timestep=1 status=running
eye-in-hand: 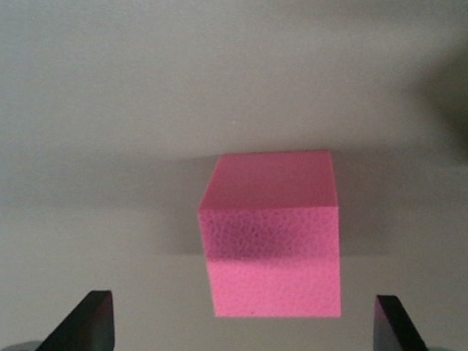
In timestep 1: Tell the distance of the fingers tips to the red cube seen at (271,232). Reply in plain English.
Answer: Straight-line range from the fingertips to the red cube seen at (271,232): 39 millimeters.
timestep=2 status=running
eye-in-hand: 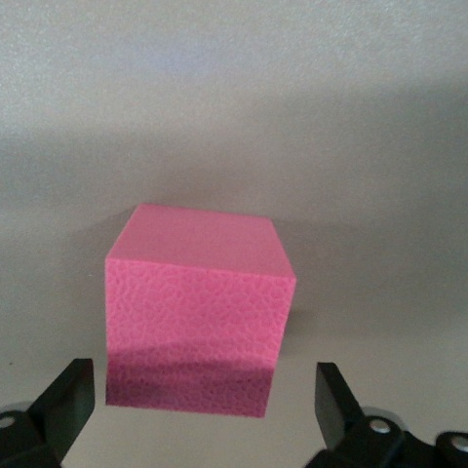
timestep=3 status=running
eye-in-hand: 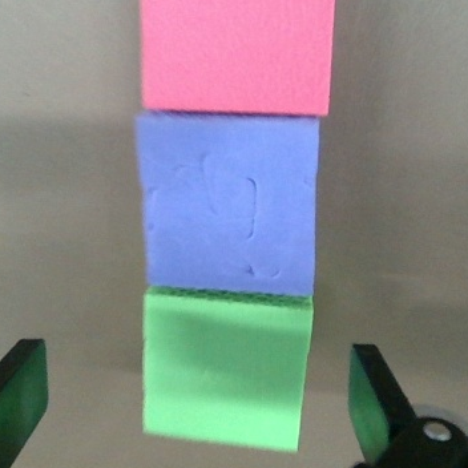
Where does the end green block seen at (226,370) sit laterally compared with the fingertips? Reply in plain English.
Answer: The TCP must translate sideways to align with the end green block seen at (226,370), by 9 millimeters right.
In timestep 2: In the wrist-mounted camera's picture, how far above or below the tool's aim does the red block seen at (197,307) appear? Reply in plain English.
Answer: In the wrist view, the vertical jog that puts the tool tip in line with the red block seen at (197,307) is 43 millimeters up.
